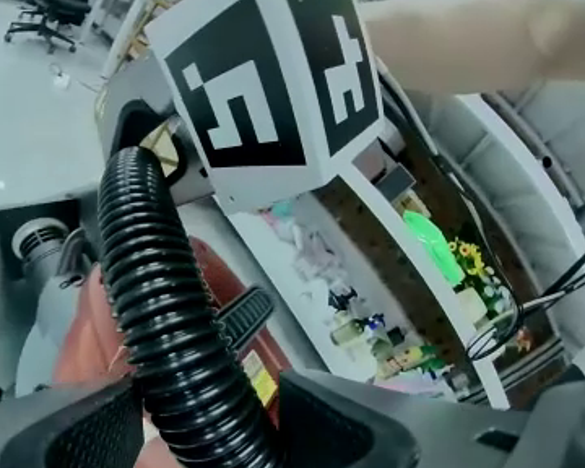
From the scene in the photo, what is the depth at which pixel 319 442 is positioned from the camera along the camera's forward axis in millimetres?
64

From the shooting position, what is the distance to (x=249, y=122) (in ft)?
0.253

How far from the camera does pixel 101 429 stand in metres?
0.042

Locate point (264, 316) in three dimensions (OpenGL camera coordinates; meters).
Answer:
(-0.021, -0.067, -0.197)

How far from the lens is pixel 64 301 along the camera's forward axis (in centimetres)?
13.0

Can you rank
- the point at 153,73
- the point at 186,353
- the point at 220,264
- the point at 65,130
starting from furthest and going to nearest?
the point at 65,130
the point at 220,264
the point at 153,73
the point at 186,353

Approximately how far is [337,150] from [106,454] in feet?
0.392

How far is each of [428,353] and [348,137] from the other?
4.554ft

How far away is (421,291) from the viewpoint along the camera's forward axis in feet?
4.263

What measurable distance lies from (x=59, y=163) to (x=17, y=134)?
236 millimetres

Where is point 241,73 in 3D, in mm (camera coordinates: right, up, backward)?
(-13, 49, -68)

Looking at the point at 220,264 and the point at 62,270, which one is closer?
the point at 62,270

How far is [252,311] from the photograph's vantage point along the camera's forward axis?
18.8 cm

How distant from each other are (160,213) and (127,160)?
5.0cm

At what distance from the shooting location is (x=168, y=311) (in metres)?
0.076

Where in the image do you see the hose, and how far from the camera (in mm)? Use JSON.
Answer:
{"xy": [169, 327], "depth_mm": 73}

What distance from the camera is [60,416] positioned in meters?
0.032

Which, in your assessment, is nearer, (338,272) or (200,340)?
(200,340)
